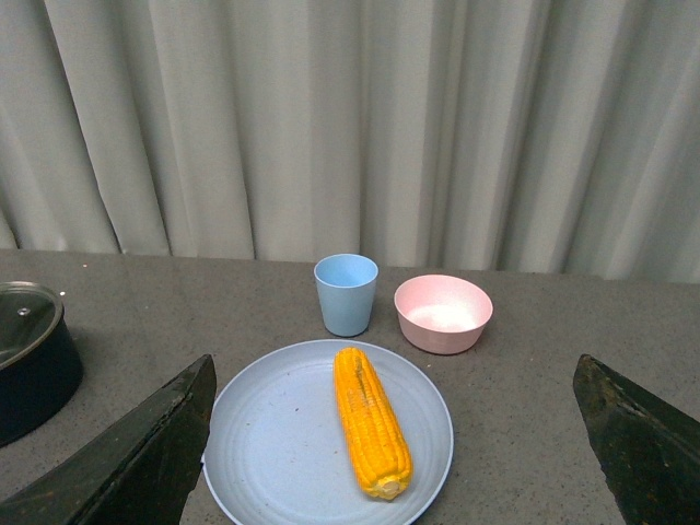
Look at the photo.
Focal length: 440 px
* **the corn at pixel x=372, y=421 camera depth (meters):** 0.373
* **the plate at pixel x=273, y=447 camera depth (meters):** 0.406
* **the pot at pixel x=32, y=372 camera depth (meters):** 0.407
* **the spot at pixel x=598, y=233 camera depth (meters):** 0.683
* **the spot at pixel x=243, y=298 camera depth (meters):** 0.627
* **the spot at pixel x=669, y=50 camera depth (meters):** 0.538
